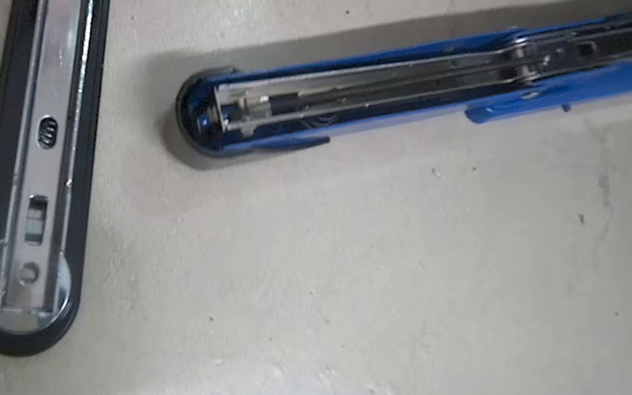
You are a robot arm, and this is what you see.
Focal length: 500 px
- pixel (267, 301) depth value (m): 0.186
- pixel (18, 11) z-depth (m): 0.137
- pixel (18, 11)–pixel (12, 82) distance (m): 0.025
